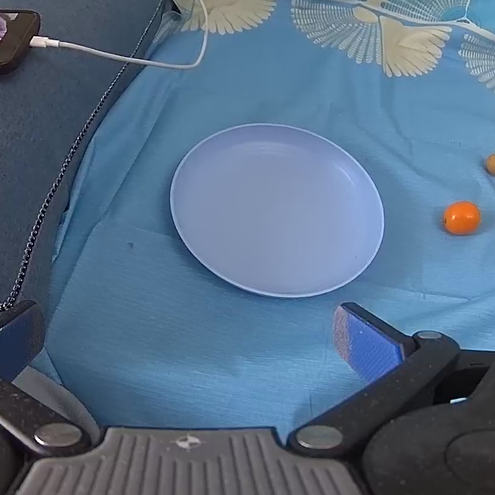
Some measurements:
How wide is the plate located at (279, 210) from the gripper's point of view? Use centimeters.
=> About 19.2 centimeters
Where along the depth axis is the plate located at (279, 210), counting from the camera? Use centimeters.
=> About 39.8 centimeters
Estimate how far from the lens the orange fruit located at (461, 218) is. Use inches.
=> About 14.8 inches
